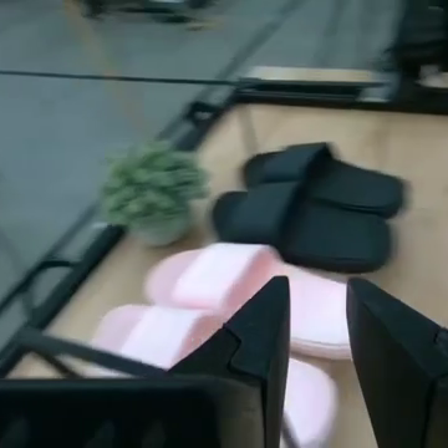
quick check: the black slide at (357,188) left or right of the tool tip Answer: Right.
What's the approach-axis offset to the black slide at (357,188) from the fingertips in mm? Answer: 411 mm.
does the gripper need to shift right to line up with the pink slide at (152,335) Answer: Nope.
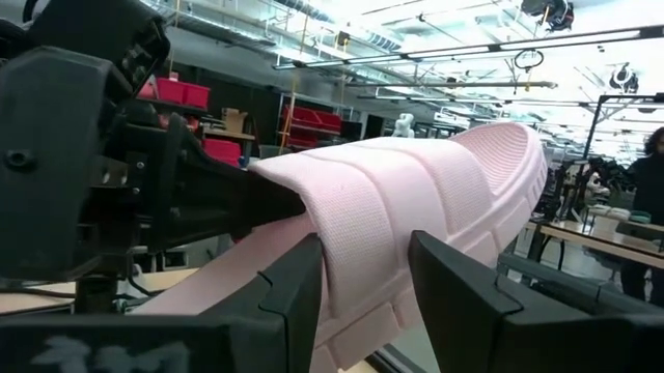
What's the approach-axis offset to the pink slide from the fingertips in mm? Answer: 13 mm.
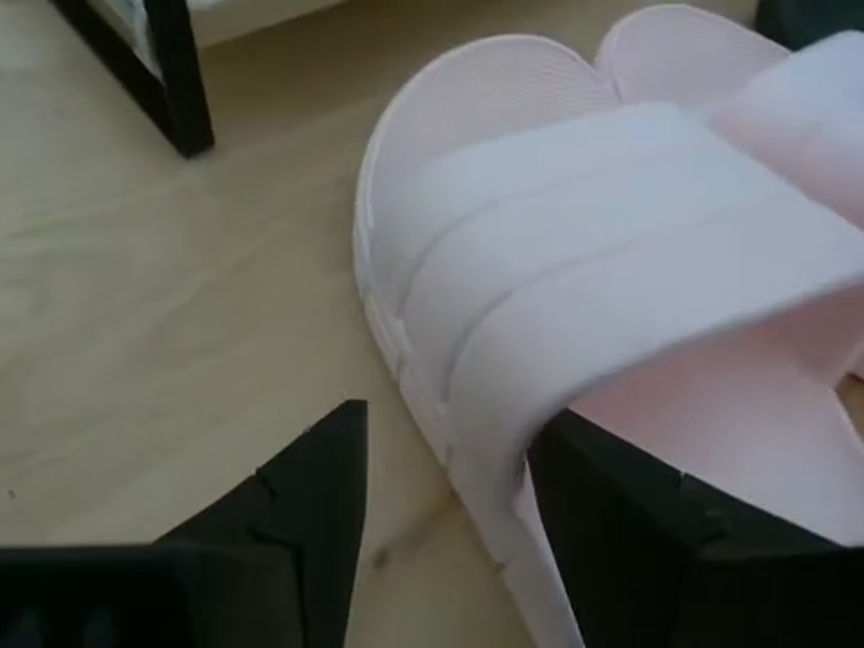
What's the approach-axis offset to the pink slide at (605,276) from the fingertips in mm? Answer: 8 mm.
